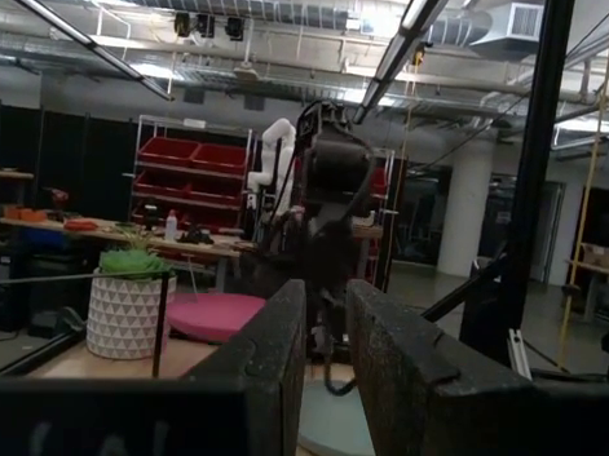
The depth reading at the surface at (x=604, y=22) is 3.13 metres.
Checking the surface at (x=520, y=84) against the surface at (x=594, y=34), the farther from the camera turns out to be the surface at (x=520, y=84).
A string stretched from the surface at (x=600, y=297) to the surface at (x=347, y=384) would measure 4.51 metres.
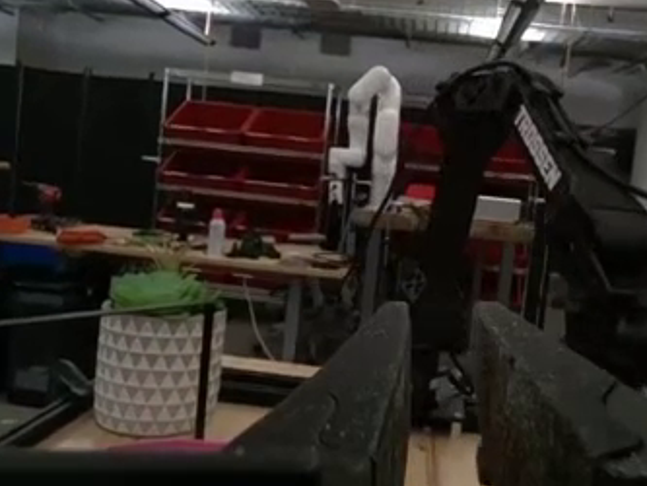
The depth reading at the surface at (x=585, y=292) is 0.44 metres.
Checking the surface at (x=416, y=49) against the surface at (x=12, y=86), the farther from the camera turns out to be the surface at (x=416, y=49).
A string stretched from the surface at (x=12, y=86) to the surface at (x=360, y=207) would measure 2.31 metres.
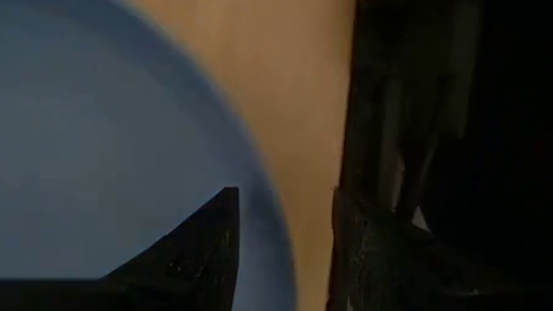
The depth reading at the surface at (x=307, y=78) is 0.14 metres.
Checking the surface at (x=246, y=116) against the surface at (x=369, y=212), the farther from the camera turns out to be the surface at (x=246, y=116).
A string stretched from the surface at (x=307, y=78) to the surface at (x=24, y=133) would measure 0.09 metres.
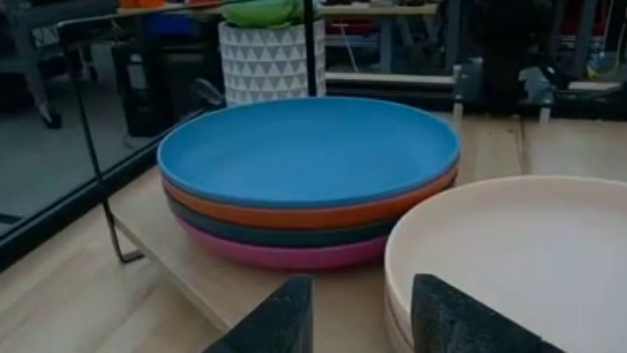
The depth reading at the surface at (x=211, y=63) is 2.87 metres.
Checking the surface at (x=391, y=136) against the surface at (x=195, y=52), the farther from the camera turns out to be the surface at (x=195, y=52).
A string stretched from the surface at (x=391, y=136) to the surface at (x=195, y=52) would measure 2.66 metres.
